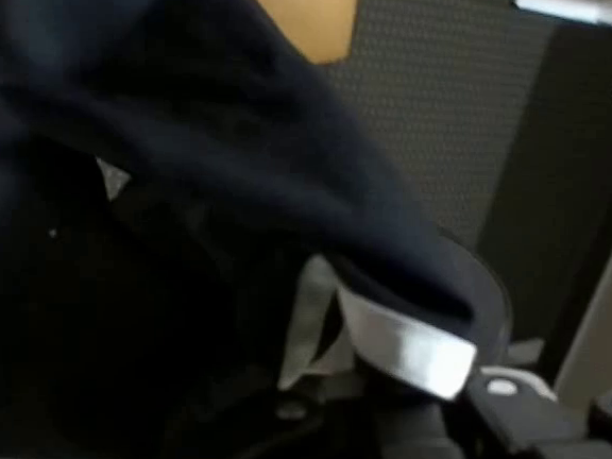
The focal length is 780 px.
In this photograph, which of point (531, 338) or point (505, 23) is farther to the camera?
point (531, 338)

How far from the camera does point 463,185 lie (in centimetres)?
221.8

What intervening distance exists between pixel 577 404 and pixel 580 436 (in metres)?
2.718

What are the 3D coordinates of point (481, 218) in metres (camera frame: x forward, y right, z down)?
(2.325, 0.514, -0.030)

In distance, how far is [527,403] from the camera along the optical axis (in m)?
0.126

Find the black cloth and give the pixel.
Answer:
[139,95]

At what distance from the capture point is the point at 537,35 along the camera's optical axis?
2.128 meters

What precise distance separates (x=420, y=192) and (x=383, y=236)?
6.664 feet

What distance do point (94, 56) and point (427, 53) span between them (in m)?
1.872

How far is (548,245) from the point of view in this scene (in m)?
2.550

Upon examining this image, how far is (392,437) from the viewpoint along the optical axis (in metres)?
0.111

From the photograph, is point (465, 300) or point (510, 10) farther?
point (510, 10)

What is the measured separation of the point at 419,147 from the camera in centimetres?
206.9

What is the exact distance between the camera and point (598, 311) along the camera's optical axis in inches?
102.23

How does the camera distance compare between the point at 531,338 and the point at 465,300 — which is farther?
the point at 531,338

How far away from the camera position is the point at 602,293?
8.520 ft

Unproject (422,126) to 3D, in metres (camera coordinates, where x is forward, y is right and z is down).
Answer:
(2.041, 0.296, -0.260)

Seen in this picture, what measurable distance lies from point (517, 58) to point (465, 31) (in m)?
0.218
